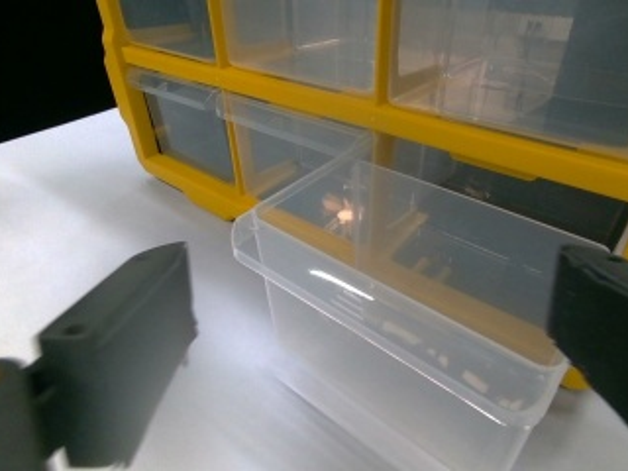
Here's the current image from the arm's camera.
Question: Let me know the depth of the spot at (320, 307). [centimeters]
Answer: approx. 14.6 centimeters

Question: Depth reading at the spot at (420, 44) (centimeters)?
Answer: approx. 18.9 centimeters

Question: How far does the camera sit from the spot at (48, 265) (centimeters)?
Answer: approx. 31.2 centimeters

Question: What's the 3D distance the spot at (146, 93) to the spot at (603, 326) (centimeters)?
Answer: approx. 37.1 centimeters

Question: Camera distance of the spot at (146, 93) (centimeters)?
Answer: approx. 36.2 centimeters

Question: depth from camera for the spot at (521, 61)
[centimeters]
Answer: approx. 16.6 centimeters

